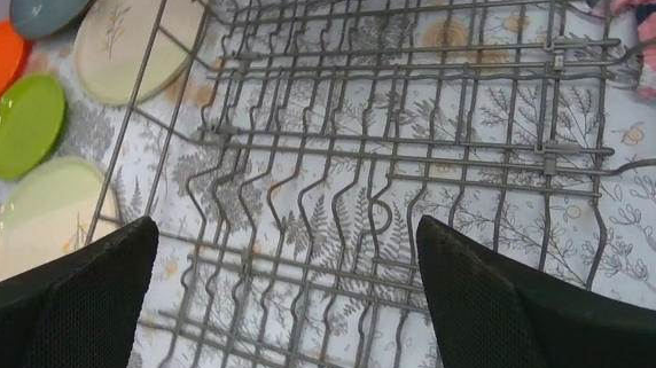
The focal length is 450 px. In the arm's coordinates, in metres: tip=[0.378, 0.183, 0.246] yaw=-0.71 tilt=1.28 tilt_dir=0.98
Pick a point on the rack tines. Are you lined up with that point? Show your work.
Rack tines: at (373, 200)
Where the gripper would land if lowered vertically: (403, 295)
Error right in the image ≈ -0.018 m
Error up in the image ≈ 0.077 m
Image right, in the arm's axes = (cos(yaw), sin(yaw)) = (cos(-0.71), sin(-0.71)) = (0.758, -0.652)
Image up, in the arm's axes = (-sin(yaw), cos(yaw)) = (0.652, 0.758)
Move = error right × image right + error up × image up = -0.018 × (0.758, -0.652) + 0.077 × (0.652, 0.758) = (0.037, 0.070) m
Goal = tip + move = (0.378, 0.183) + (0.037, 0.070) = (0.415, 0.253) m
Distance to move = √(0.037² + 0.070²) = 0.079 m
Lined up (within 0.02 m)? 0.079 ≥ 0.02, so no
